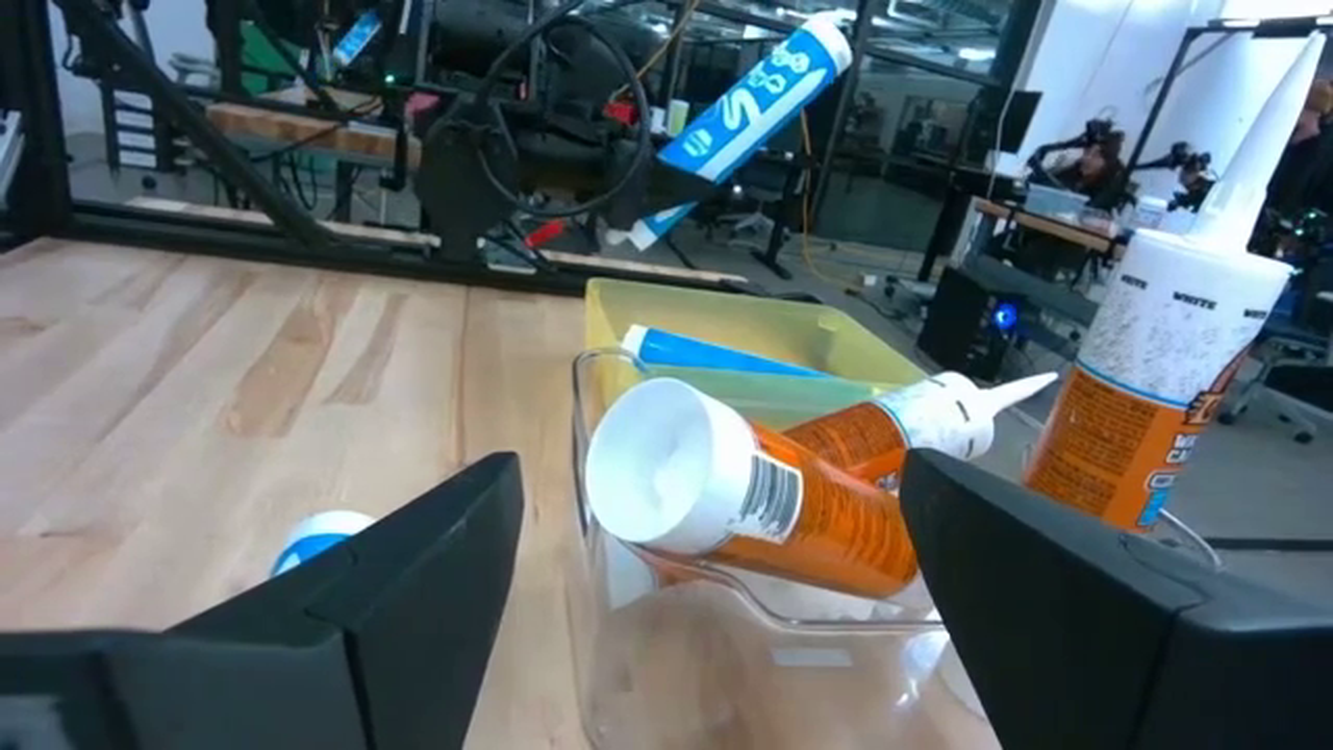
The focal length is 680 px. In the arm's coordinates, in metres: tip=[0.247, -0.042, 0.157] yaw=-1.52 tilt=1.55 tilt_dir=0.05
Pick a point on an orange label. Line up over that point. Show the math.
Orange label: pixel (844, 553)
Going straight down, the gripper lands: below the picture
Offset right in the picture ~ 0.064 m
Offset up in the picture ~ 0.092 m
Picture right, in the arm's axes = (cos(yaw), sin(yaw)) = (cos(-1.52), sin(-1.52)) = (0.051, -0.999)
Picture up, in the arm's axes = (-sin(yaw), cos(yaw)) = (0.999, 0.051)
Move = offset right * picture right + offset up * picture up = 0.064 * (0.051, -0.999) + 0.092 * (0.999, 0.051) = (0.095, -0.059) m
Goal = tip + move = (0.247, -0.042) + (0.095, -0.059) = (0.342, -0.101) m
Length of the move = sqrt(0.095**2 + (-0.059)**2) = 0.112 m
Lined up to begin with (within 0.02 m)? 0.112 >= 0.02, so no
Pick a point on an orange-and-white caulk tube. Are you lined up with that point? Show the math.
Orange-and-white caulk tube: pixel (1192, 294)
Going straight down, the gripper lands: below the picture
Offset right in the picture ~ 0.169 m
Offset up in the picture ~ 0.127 m
Picture right, in the arm's axes = (cos(yaw), sin(yaw)) = (cos(-1.52), sin(-1.52)) = (0.051, -0.999)
Picture up, in the arm's axes = (-sin(yaw), cos(yaw)) = (0.999, 0.051)
Move = offset right * picture right + offset up * picture up = 0.169 * (0.051, -0.999) + 0.127 * (0.999, 0.051) = (0.135, -0.162) m
Goal = tip + move = (0.247, -0.042) + (0.135, -0.162) = (0.382, -0.204) m
Length of the move = sqrt(0.135**2 + (-0.162)**2) = 0.211 m
Lined up (within 0.02 m)? 0.211 >= 0.02, so no
